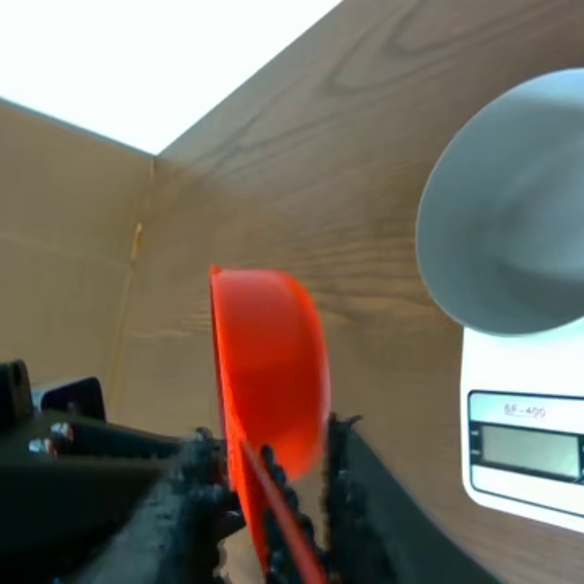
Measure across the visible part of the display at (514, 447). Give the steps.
Actual size ≈ 4.8 cm
Opposite edges: (481, 443), (578, 457)
Size in the image = √((578 - 481)² + (457 - 443)²) = 98 px
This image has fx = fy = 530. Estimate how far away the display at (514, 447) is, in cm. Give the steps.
Distance = focal length · actual size / size in the image = 530 · 4.8 / 98 = 26.0 cm
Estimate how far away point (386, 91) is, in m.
0.458
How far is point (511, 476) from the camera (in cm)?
27.4
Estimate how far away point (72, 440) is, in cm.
15.5
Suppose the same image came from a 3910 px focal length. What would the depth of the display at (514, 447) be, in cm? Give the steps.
Distance = focal length · actual size / size in the image = 3910 · 4.8 / 98 = 191.5 cm
